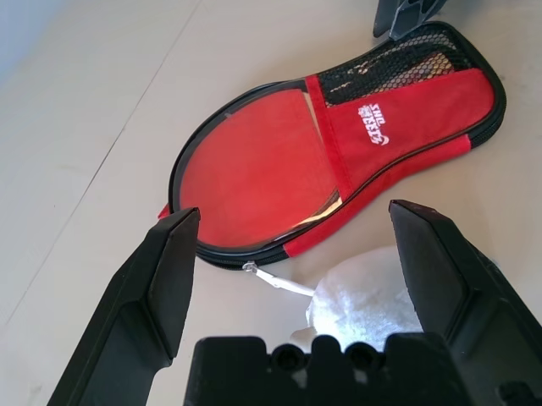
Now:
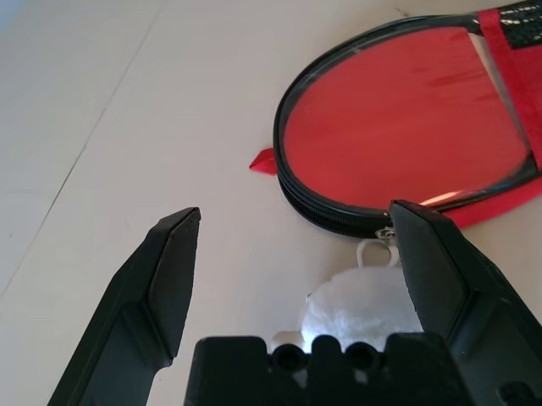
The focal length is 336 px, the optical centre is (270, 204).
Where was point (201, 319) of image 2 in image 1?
[227, 290]
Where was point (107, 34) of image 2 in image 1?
[155, 30]
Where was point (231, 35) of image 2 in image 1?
[270, 36]
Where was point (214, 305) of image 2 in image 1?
[240, 279]
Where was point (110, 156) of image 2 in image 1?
[154, 142]
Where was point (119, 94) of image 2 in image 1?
[164, 86]
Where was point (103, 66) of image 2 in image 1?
[151, 60]
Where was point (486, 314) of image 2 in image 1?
on the gripper
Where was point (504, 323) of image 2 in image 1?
on the gripper
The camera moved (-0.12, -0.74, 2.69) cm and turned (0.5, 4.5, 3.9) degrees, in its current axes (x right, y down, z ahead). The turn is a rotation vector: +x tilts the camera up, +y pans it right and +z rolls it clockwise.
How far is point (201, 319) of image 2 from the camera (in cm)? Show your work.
Match in image 1: (227, 290)
Lens distortion: small
With the camera's turn undone = (227, 290) rotated by (-0.5, -4.5, -3.9) degrees = (206, 298)
Shift in y = 298 - 319 = -21 px
Pixels from centre = 298 - 204 = 94 px
Depth = (focal length * move down - pixels from centre * move ahead) / shift = (336 * (-0.74) - 94 * 2.69) / (-21) = (-248.64 - 252.86) / (-21) = -501.5 / (-21) = 23.9 cm
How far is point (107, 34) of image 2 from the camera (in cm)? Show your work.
Match in image 1: (155, 30)
Lens distortion: small
With the camera's turn undone = (155, 30) rotated by (-0.5, -4.5, -3.9) degrees = (113, 38)
Shift in x = 113 - 107 = 6 px, too small to triangulate
Depth ~ 53.2 cm
